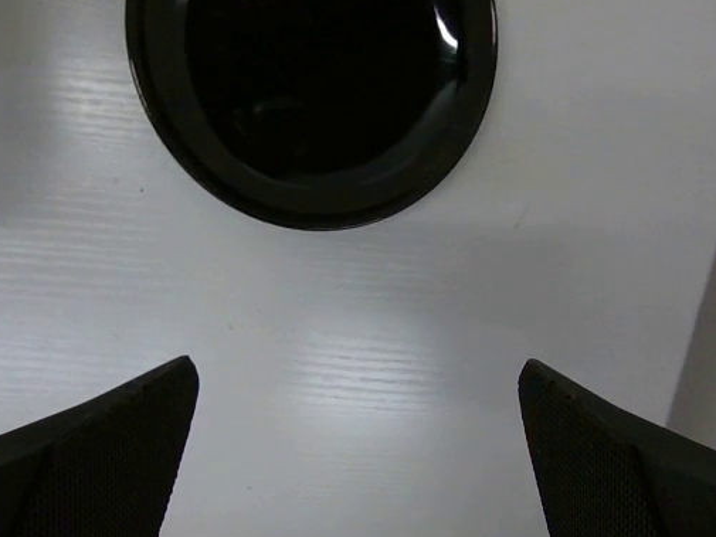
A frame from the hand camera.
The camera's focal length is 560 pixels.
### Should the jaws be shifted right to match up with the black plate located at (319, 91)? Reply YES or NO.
NO

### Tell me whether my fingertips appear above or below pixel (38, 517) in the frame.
above

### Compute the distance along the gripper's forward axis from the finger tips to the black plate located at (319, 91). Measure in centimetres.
13.9

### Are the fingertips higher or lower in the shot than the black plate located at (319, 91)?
lower

